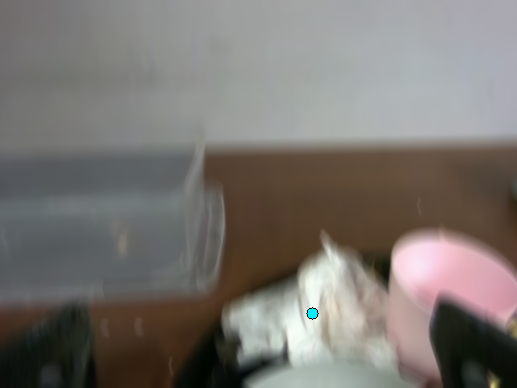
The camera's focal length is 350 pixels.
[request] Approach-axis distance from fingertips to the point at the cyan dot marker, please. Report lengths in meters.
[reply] 0.120m
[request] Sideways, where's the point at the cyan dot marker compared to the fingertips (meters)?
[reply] Right 0.036m
